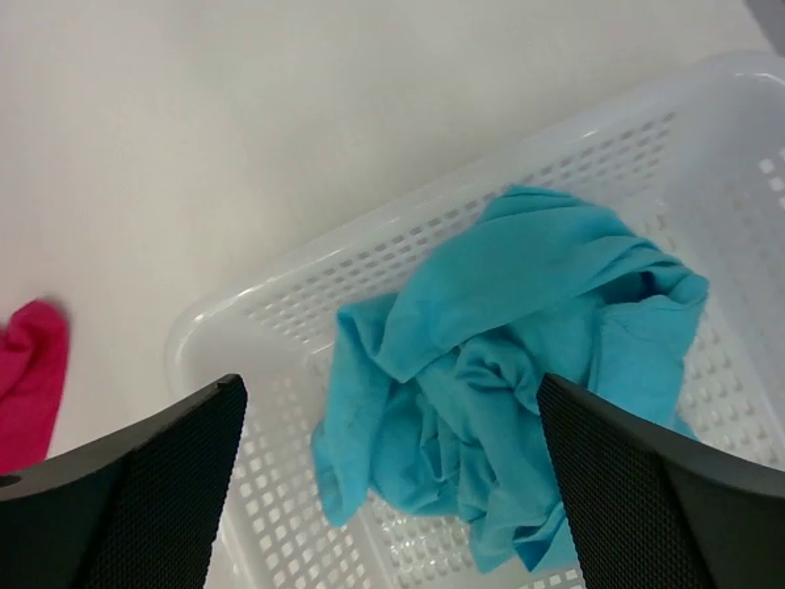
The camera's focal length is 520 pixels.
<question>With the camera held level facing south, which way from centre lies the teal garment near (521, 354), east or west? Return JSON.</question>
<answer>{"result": "west"}</answer>
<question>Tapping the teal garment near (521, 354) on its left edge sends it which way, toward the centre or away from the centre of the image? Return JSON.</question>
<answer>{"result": "away from the centre"}</answer>
